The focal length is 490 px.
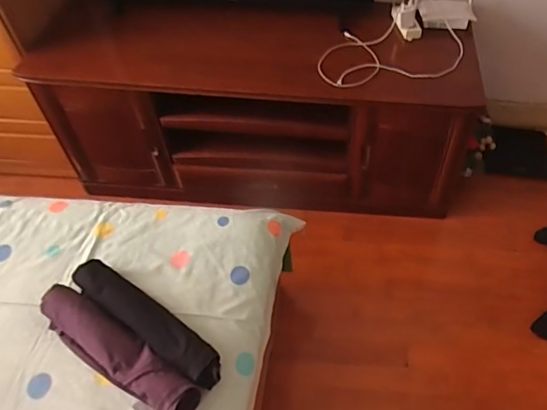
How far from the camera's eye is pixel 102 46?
5.903ft

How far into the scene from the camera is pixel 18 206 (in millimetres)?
1324

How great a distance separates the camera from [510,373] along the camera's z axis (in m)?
1.386

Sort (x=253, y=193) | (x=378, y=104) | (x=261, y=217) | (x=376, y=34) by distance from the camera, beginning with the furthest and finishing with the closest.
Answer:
1. (x=253, y=193)
2. (x=376, y=34)
3. (x=378, y=104)
4. (x=261, y=217)

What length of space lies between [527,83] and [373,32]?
2.313 feet

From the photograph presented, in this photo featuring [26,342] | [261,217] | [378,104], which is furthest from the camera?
[378,104]

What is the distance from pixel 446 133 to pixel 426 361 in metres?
0.702

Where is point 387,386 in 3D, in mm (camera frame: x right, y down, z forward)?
(345, 546, 1450)

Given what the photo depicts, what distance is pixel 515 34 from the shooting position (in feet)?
5.455

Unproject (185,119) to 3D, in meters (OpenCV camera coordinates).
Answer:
(-0.271, -0.272, 1.584)

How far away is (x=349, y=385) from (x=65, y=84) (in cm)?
123.8

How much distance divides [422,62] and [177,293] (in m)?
1.015

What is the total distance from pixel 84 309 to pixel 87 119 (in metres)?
0.735

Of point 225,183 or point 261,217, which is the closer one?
point 261,217

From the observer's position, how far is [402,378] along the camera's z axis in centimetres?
145.6

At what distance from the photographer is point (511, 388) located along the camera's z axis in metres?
1.360

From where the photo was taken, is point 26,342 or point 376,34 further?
point 376,34

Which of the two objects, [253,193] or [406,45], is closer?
[406,45]

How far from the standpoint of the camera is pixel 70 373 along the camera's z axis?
104.6cm

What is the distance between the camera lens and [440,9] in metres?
1.512

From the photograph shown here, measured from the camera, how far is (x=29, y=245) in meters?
1.244

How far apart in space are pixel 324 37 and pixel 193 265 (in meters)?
0.821

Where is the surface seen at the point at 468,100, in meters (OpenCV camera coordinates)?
(0.551, -0.296, 1.311)
